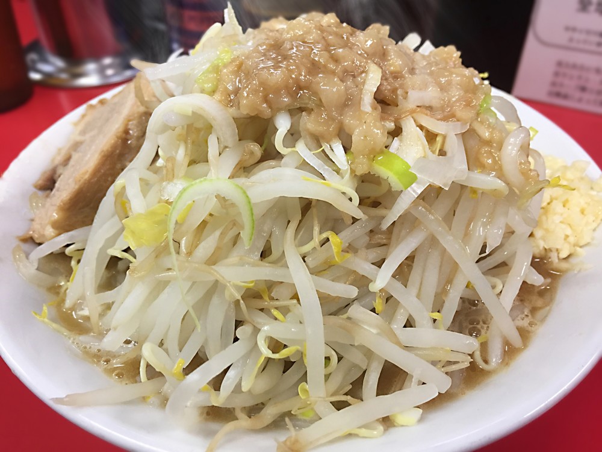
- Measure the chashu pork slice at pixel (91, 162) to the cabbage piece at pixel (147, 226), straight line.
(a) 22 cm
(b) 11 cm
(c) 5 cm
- (c) 5 cm
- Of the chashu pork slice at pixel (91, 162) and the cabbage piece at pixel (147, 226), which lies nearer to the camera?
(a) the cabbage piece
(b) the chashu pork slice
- (a) the cabbage piece
